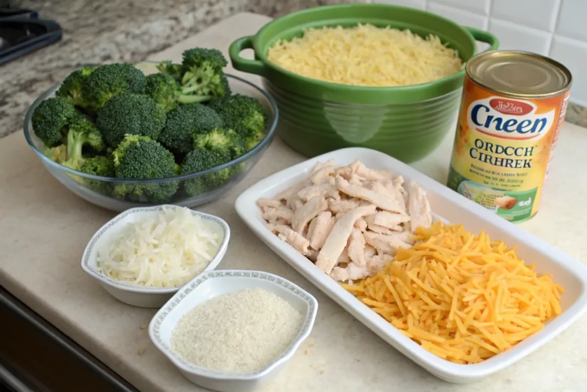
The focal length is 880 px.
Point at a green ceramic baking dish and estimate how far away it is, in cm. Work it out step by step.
Pixel: (360, 105)
Edges: (234, 65), (459, 91)
Size in pixels = √((459 − 234)² + (91 − 65)²) = 226 px
True size ≈ 21.2 cm
Depth = focal length × true size ÷ size in pixels = 880 × 21.2 ÷ 226 = 82.5 cm
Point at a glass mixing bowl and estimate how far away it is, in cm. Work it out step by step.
Pixel: (165, 187)
Edges: (54, 176), (263, 151)
Size in pixels = √((263 − 54)² + (176 − 151)²) = 210 px
True size ≈ 18.3 cm
Depth = focal length × true size ÷ size in pixels = 880 × 18.3 ÷ 210 = 76.7 cm
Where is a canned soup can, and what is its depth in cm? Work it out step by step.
Pixel: (508, 130)
Edges: (493, 212), (523, 51)
Size in pixels = √((523 − 493)² + (212 − 51)²) = 164 px
True size ≈ 13.3 cm
Depth = focal length × true size ÷ size in pixels = 880 × 13.3 ÷ 164 = 71.4 cm
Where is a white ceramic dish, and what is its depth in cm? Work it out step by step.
Pixel: (133, 290)
Edges: (85, 271), (229, 235)
Size in pixels = √((229 − 85)² + (271 − 235)²) = 148 px
True size ≈ 11.7 cm
Depth = focal length × true size ÷ size in pixels = 880 × 11.7 ÷ 148 = 69.6 cm
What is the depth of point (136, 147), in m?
0.74
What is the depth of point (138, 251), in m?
0.69
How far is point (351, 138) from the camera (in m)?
0.82
